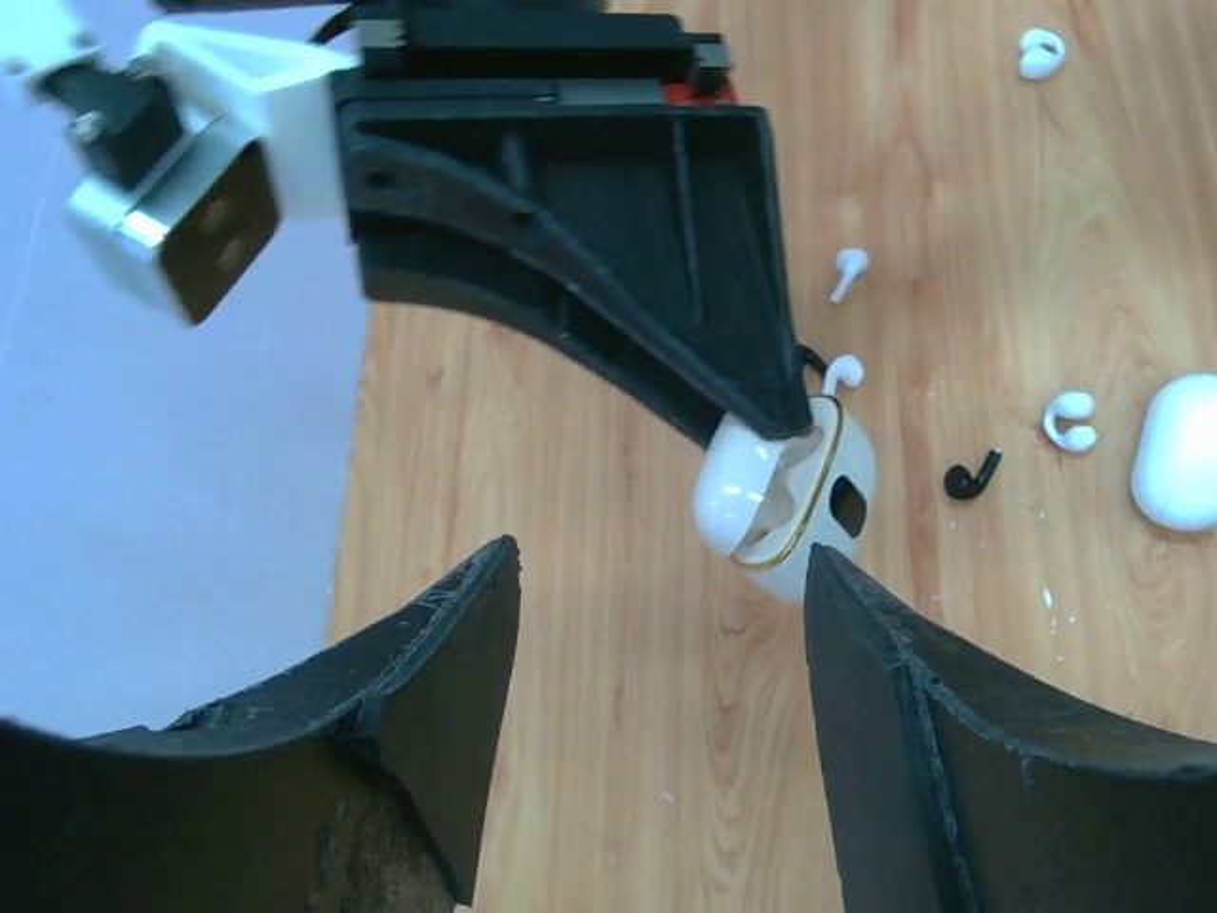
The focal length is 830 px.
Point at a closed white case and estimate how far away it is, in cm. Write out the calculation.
Position in the image: (1195, 451)
Edge pixels: (1174, 528), (1214, 374)
Size in the image = sqrt((1214 - 1174)^2 + (528 - 374)^2) = 159 px
Real size: about 6.7 cm
Distance from the camera = focal length * real size / size in the image = 830 * 6.7 / 159 = 35.0 cm
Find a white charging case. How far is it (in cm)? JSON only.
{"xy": [738, 510], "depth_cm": 19.8}
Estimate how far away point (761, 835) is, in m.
0.410
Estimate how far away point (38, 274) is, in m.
0.476
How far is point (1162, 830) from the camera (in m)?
0.048
